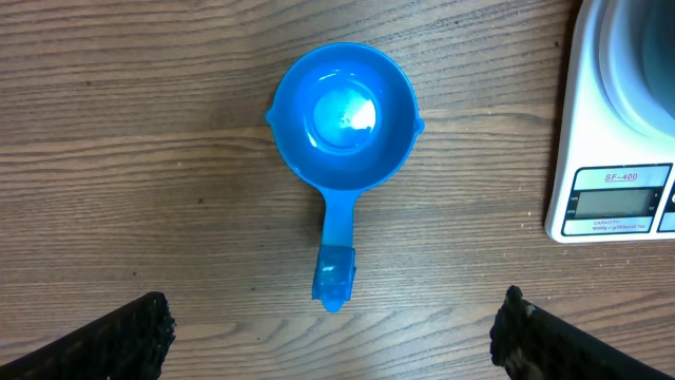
Query: Would the white scale near (613, 200) need to travel left to come in line with the gripper, which stays still? Answer in JSON.
Result: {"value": true}
Query: Where is the white scale near (613, 200) relative to the blue bowl near (345, 121) in the image, left or right? Answer in JSON.
Result: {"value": "right"}
Query: In the picture, does the path from the white scale near (613, 200) to the blue bowl near (345, 121) go down or up? Answer in JSON.
Result: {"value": "up"}
